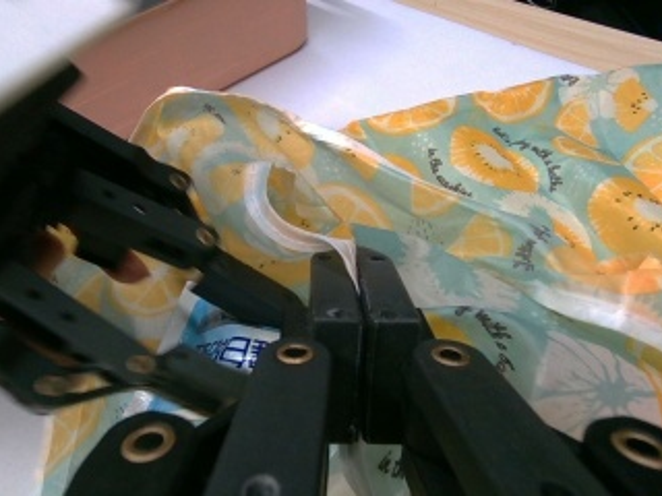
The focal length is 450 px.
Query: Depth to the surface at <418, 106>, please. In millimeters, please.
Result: Somewhere near 270 mm.
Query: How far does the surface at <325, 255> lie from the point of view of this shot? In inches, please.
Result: 4.3 in from the camera.
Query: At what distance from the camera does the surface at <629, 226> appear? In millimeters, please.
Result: Approximately 206 mm.
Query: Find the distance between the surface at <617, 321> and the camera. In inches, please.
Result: 7.1 in, roughly.
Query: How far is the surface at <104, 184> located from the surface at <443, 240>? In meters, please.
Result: I'd say 0.146 m.
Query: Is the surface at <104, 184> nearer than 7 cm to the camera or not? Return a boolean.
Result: false
